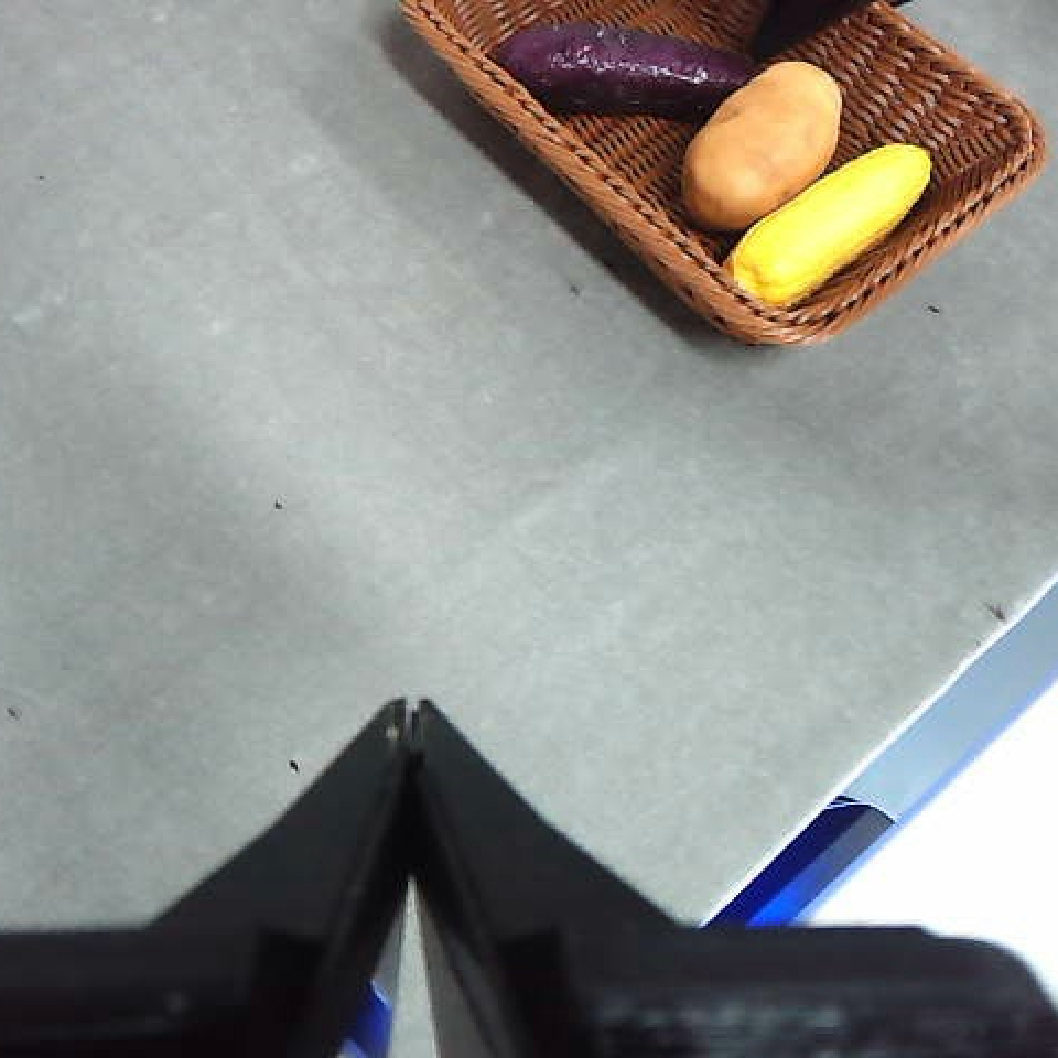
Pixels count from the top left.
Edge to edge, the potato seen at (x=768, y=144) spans 0.058 m.
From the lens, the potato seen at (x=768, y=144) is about 0.484 m away.
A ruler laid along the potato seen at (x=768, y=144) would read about 0.097 m.
